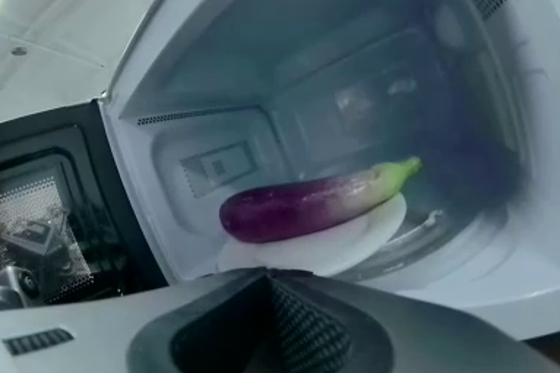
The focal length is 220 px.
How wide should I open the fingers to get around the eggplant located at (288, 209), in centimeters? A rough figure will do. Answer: That'd be about 3 centimeters.
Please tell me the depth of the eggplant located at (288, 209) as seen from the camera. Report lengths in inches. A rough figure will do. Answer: It's about 6 inches away.
